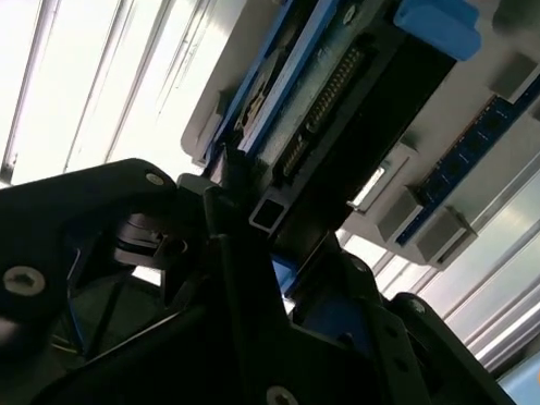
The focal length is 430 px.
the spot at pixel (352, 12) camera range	11 cm
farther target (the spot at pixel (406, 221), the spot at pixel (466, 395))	the spot at pixel (406, 221)
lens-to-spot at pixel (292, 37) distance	17 cm
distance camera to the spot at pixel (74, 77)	26 cm
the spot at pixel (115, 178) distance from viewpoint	10 cm
